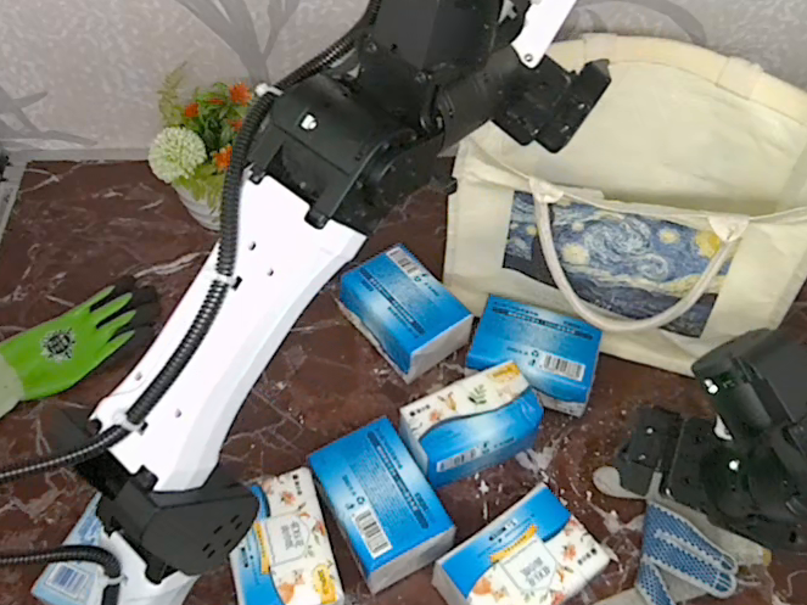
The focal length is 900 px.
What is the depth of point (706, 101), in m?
0.964
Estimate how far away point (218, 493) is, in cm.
54.2
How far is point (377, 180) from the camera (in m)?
0.478
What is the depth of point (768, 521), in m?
0.610
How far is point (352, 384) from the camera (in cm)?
101.1
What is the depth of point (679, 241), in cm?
90.6
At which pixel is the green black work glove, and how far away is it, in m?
(77, 347), 1.022 m
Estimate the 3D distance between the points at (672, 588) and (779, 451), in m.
0.374
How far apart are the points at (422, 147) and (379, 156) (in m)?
0.030
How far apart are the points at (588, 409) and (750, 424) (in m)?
0.409
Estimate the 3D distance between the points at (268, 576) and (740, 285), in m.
0.538
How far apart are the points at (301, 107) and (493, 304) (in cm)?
54.8
